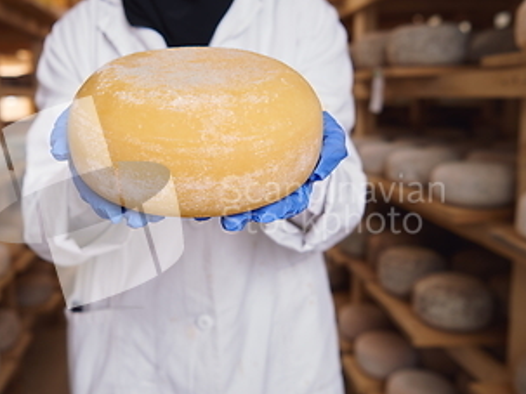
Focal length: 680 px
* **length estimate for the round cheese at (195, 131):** 255 millimetres
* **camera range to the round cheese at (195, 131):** 672 millimetres
